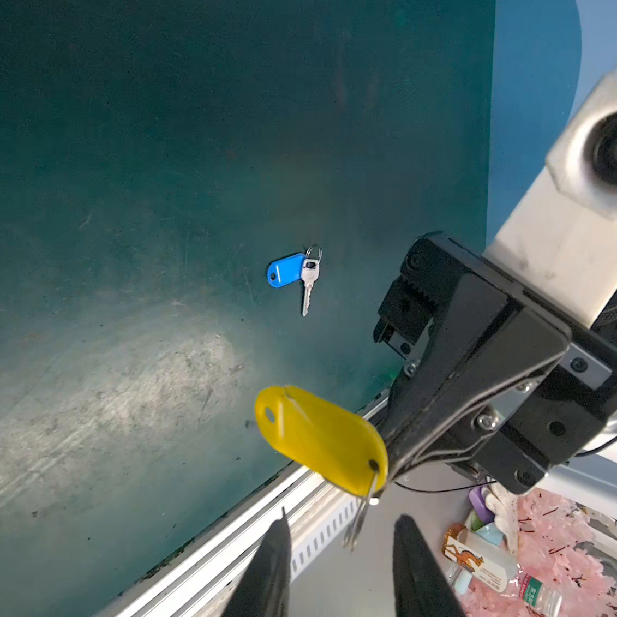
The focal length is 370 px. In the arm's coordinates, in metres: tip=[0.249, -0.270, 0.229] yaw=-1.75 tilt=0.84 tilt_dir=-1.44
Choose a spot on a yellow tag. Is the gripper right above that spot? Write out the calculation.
Yellow tag: at (313, 431)
Where the gripper would land: (92, 354)
Offset right in the image ~ 0.008 m
Offset up in the image ~ 0.019 m (measured in the arm's xy plane; from this camera angle, the point appears below the landing spot)
Image right, in the arm's axes = (cos(yaw), sin(yaw)) = (cos(-1.75), sin(-1.75)) = (-0.178, -0.984)
Image up, in the arm's axes = (-sin(yaw), cos(yaw)) = (0.984, -0.178)
Move = offset right * image right + offset up * image up = 0.008 * (-0.178, -0.984) + 0.019 * (0.984, -0.178) = (0.017, -0.011) m
Target = tip + move = (0.249, -0.270) + (0.017, -0.011) = (0.266, -0.281) m
Length of the move = sqrt(0.017**2 + (-0.011)**2) = 0.02025 m
Lined up (within 0.02 m)? 0.02025 >= 0.02, so no
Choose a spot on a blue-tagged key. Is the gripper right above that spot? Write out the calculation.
Blue-tagged key: at (285, 270)
Where the gripper would land: (92, 354)
Offset right in the image ~ 0.155 m
Offset up in the image ~ 0.039 m
Image right, in the arm's axes = (cos(yaw), sin(yaw)) = (cos(-1.75), sin(-1.75)) = (-0.178, -0.984)
Image up, in the arm's axes = (-sin(yaw), cos(yaw)) = (0.984, -0.178)
Move = offset right * image right + offset up * image up = 0.155 * (-0.178, -0.984) + 0.039 * (0.984, -0.178) = (0.011, -0.159) m
Target = tip + move = (0.249, -0.270) + (0.011, -0.159) = (0.260, -0.429) m
Length of the move = sqrt(0.011**2 + (-0.159)**2) = 0.159 m
Lined up (within 0.02 m)? 0.159 >= 0.02, so no
